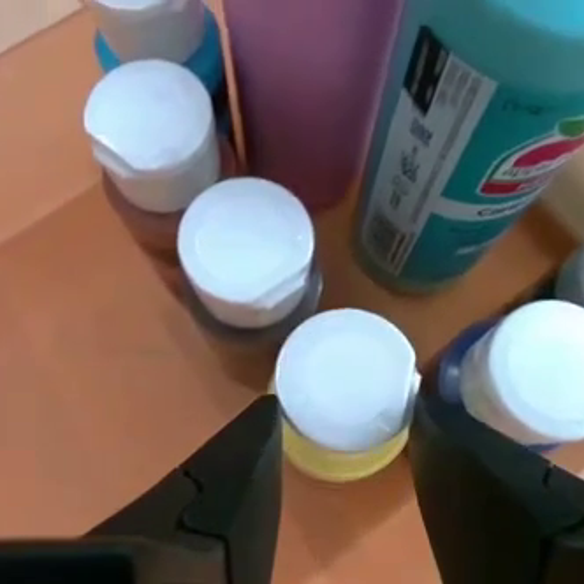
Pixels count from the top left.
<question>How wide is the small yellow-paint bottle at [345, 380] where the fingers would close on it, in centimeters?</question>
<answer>2.5 centimeters</answer>
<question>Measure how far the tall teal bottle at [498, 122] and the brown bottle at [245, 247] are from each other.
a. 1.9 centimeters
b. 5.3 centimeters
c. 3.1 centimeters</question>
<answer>b</answer>
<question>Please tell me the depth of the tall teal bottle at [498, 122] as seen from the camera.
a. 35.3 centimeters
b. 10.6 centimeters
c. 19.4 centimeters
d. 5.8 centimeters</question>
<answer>b</answer>
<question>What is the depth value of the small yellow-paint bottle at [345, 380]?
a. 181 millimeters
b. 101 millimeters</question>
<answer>b</answer>
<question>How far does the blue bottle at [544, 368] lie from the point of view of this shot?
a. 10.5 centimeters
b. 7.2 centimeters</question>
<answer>a</answer>
